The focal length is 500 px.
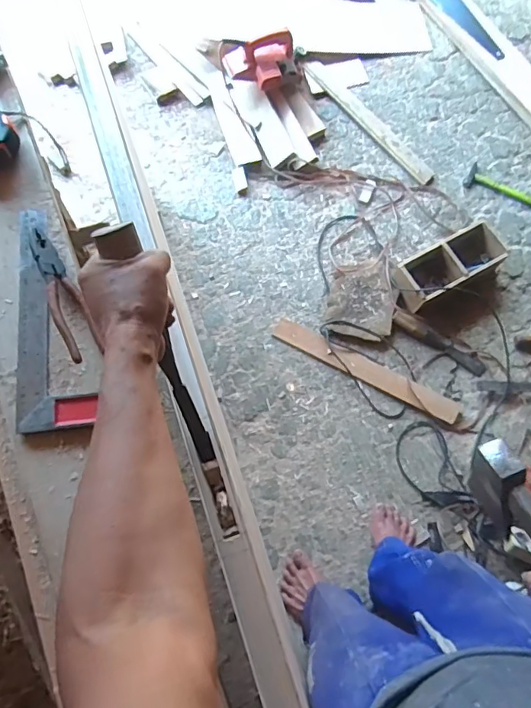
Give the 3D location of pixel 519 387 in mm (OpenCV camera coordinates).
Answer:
(673, 90, 1336)

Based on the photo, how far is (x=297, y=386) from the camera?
134.1 cm

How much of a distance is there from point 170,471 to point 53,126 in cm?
154.7

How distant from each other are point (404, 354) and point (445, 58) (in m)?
1.03

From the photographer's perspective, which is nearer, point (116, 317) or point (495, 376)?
point (116, 317)

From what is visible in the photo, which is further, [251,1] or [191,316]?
[251,1]

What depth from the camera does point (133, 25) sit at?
163.1 centimetres

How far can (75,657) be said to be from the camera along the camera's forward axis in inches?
10.24

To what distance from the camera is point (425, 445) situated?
130.1 centimetres

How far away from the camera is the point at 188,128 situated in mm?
1567

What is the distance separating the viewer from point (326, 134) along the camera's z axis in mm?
1570

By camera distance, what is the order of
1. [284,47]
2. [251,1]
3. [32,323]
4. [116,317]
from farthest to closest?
[251,1] > [284,47] > [32,323] > [116,317]

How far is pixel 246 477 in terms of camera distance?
1.27m

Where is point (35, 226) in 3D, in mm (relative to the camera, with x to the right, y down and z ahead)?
(-311, -171, 680)

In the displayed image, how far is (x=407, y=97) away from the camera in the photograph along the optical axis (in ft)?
5.27

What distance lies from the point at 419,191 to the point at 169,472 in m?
1.38

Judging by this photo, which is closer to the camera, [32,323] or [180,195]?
[32,323]

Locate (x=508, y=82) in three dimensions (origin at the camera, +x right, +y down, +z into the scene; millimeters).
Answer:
(767, -856, 1589)

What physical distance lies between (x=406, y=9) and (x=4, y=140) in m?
1.55

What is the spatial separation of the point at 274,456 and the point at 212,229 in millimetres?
674

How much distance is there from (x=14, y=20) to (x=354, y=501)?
183.3 centimetres

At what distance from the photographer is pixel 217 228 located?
1.47 meters

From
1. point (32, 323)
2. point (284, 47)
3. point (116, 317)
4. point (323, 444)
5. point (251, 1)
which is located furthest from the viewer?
point (251, 1)
